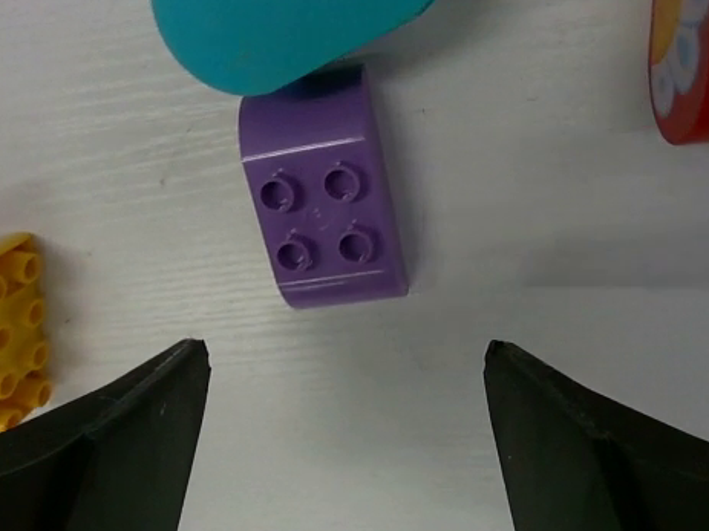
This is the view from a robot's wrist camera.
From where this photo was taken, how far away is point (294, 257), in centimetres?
15.2 centimetres
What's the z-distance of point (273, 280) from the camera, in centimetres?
17.7 centimetres
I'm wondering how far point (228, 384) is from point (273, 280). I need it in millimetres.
42 millimetres
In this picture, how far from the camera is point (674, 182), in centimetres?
14.9 centimetres
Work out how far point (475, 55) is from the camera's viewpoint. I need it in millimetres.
144 millimetres
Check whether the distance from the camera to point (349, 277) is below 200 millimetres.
yep
